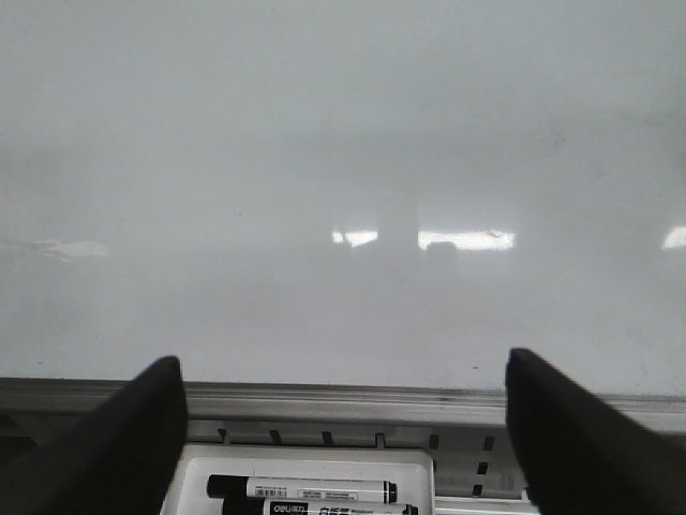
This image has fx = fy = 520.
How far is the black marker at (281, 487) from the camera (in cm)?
39.8
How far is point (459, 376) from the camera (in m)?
0.27
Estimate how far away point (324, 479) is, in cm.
39.8
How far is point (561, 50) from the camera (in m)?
0.25
